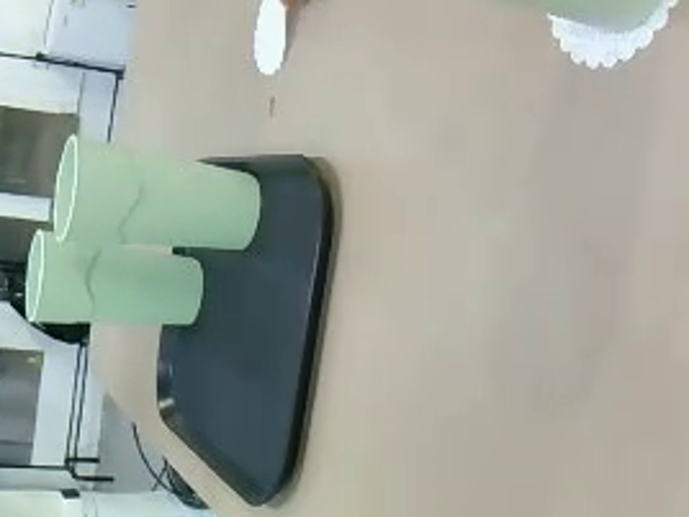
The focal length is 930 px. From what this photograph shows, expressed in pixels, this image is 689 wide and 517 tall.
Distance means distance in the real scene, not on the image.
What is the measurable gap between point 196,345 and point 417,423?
392mm

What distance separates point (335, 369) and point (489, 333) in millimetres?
175

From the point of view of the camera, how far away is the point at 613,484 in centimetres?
38.1

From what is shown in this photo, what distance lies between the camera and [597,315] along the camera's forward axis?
40.6cm

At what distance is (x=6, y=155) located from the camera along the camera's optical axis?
4.229m

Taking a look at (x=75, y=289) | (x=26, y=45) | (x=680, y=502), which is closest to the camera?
(x=680, y=502)

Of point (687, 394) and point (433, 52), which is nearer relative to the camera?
point (687, 394)

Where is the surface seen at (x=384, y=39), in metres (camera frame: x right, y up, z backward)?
(0.028, 0.146, -0.613)

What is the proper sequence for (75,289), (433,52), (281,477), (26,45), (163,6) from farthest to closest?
(26,45) → (163,6) → (75,289) → (281,477) → (433,52)

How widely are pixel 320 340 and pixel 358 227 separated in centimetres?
8.7

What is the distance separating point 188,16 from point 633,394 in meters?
0.802

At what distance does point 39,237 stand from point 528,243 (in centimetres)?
54.9

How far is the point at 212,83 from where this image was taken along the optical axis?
3.077 ft

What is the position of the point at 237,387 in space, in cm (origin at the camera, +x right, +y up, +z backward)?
(-8.7, -10.5, -75.4)

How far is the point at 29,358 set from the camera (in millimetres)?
4332

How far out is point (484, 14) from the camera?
0.512 metres

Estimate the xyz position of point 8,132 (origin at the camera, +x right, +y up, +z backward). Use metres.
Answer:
(-1.578, 0.631, -4.234)

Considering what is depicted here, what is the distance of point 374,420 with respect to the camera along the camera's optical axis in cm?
56.9

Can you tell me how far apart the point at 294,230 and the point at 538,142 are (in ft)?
0.882

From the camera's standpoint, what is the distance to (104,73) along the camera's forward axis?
14.505 feet

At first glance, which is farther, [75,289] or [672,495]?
[75,289]

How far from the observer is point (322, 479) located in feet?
2.030

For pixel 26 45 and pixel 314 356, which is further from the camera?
pixel 26 45
